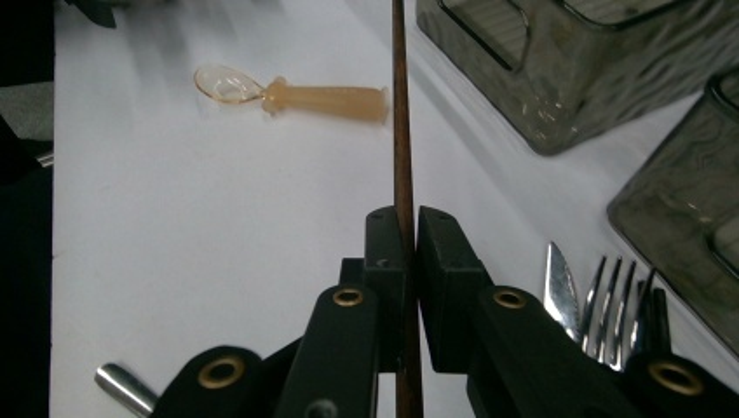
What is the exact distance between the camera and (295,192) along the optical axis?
0.209 meters

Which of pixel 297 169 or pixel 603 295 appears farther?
pixel 297 169

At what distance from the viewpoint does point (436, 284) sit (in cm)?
7.8

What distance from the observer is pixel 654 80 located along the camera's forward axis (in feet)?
0.596

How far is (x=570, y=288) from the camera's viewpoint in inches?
6.44

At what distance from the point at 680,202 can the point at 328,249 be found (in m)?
0.146

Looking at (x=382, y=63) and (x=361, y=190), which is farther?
(x=382, y=63)

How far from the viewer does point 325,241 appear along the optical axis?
0.191 metres

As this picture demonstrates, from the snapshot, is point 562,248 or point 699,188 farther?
point 562,248

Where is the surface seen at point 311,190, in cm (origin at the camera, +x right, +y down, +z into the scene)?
(-3.2, -1.0, 20.9)

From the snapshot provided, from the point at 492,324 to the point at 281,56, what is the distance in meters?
0.264

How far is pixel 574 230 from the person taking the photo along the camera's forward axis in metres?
0.179

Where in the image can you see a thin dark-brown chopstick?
(403, 131)

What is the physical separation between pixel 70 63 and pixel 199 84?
126 mm

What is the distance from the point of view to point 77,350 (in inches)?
6.90

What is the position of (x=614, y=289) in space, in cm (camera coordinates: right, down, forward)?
(10.5, 3.5, 16.2)

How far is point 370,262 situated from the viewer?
76 mm

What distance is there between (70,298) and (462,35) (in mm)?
256
